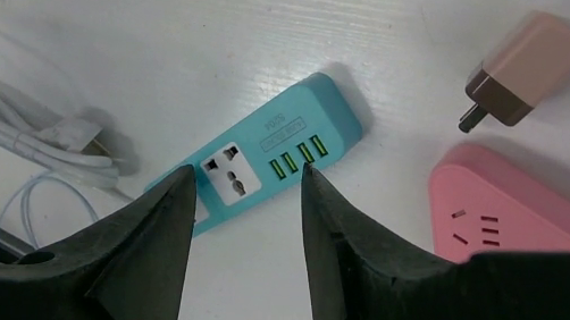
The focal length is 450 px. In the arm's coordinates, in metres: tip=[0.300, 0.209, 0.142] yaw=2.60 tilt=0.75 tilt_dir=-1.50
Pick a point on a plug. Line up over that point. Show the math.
Plug: pixel (544, 50)
Going straight down, the gripper lands at: (362, 98)
Error right in the picture ≈ 0.084 m
Error up in the picture ≈ 0.037 m
Picture right, in the arm's axes = (cos(yaw), sin(yaw)) = (cos(2.60), sin(2.60)) = (-0.857, 0.516)
Picture up, in the arm's axes = (-sin(yaw), cos(yaw)) = (-0.516, -0.857)
Move = error right × picture right + error up × picture up = 0.084 × (-0.857, 0.516) + 0.037 × (-0.516, -0.857) = (-0.091, 0.012) m
New position = tip + move = (0.300, 0.209) + (-0.091, 0.012) = (0.209, 0.221) m
Length of the move = √((-0.091)² + 0.012²) = 0.092 m
Lined up to begin with (within 0.02 m)? 0.092 ≥ 0.02, so no
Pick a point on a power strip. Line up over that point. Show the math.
Power strip: pixel (307, 124)
Going straight down, the gripper lands at: (362, 98)
Error right in the picture ≈ -0.022 m
Error up in the picture ≈ -0.011 m
Picture right, in the arm's axes = (cos(yaw), sin(yaw)) = (cos(2.60), sin(2.60)) = (-0.857, 0.516)
Picture up, in the arm's axes = (-sin(yaw), cos(yaw)) = (-0.516, -0.857)
Move = error right × picture right + error up × picture up = -0.022 × (-0.857, 0.516) + (-0.011) × (-0.516, -0.857) = (0.025, -0.002) m
New position = tip + move = (0.300, 0.209) + (0.025, -0.002) = (0.325, 0.207) m
Length of the move = √(0.025² + (-0.002)²) = 0.025 m
Lined up to begin with (within 0.02 m)? 0.025 ≥ 0.02, so no
